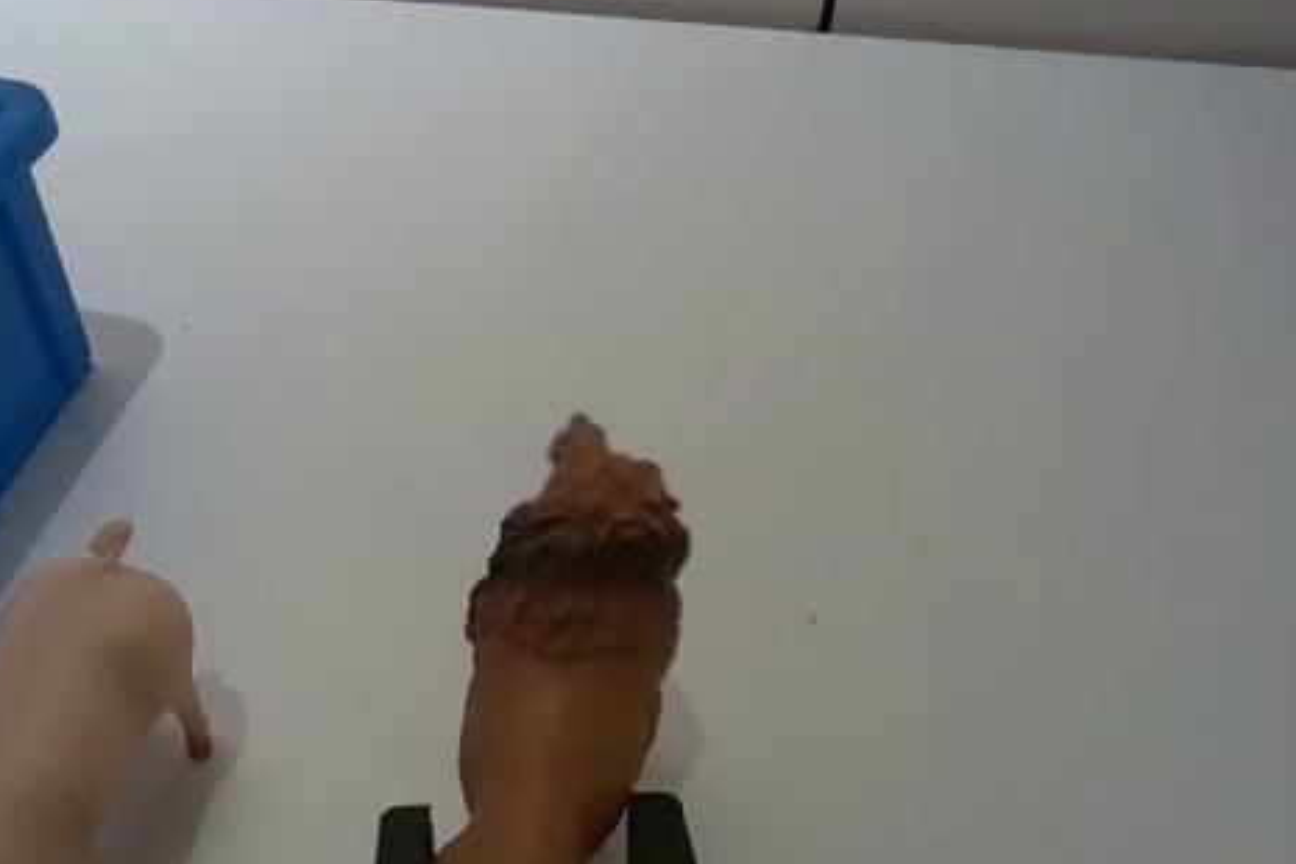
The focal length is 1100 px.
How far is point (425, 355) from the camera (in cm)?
29.4
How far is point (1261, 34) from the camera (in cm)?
38.4
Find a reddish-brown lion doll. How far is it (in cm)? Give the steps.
Pixel: (567, 698)
Opposite edges: (463, 727), (643, 767)
Apparent span = √((643 - 463)² + (767 - 727)²) = 184 px
True span ≈ 2.8 cm
Depth = focal length · true span / apparent span = 1100 · 2.8 / 184 = 16.7 cm
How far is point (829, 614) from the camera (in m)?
0.235
